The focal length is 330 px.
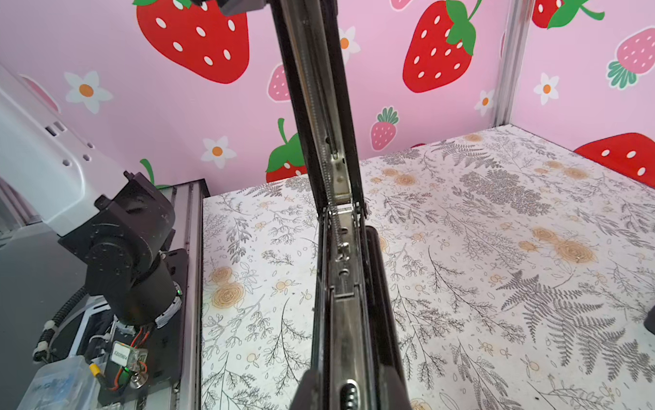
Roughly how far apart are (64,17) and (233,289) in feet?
1.477

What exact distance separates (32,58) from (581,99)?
0.954 meters

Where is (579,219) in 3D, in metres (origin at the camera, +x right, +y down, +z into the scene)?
(0.375, 0.021, 0.455)

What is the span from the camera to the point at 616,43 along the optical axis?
53.5 centimetres

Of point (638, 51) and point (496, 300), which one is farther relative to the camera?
point (638, 51)

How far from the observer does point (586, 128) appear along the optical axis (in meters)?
0.616

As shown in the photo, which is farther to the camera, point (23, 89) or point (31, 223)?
point (31, 223)

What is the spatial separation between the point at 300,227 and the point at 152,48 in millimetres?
362

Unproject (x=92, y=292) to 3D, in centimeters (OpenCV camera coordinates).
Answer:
(-22.2, 7.9, 33.0)

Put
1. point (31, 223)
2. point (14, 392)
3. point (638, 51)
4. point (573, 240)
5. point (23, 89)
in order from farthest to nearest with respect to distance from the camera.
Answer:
point (31, 223) → point (638, 51) → point (573, 240) → point (14, 392) → point (23, 89)

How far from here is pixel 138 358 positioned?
0.327 meters

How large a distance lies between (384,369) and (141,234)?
0.293m

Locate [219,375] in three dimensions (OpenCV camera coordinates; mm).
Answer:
(-106, 159, 335)

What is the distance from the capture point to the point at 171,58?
0.562 meters

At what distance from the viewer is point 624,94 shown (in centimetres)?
53.9

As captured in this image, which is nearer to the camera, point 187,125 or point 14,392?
point 14,392

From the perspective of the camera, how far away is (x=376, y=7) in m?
0.614

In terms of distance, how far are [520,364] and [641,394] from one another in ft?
0.319

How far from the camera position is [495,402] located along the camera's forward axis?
0.277m

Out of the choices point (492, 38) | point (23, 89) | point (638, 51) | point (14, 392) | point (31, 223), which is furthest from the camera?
point (492, 38)

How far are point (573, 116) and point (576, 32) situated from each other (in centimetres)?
15.0

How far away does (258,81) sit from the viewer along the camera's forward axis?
615mm

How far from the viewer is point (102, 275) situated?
318mm
